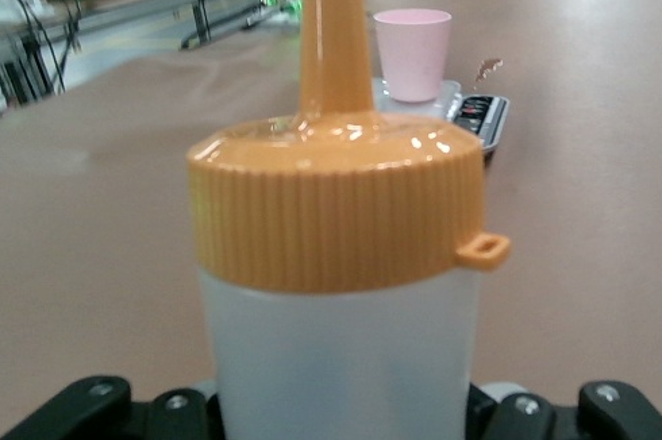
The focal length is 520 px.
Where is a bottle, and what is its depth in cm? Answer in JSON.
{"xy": [343, 249], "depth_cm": 7.4}
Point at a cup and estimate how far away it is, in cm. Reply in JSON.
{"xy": [414, 35], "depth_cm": 49.5}
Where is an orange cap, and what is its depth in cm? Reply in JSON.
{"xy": [341, 197], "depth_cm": 7.3}
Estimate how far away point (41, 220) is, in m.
0.44
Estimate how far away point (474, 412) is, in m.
0.12
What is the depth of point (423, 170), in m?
0.08
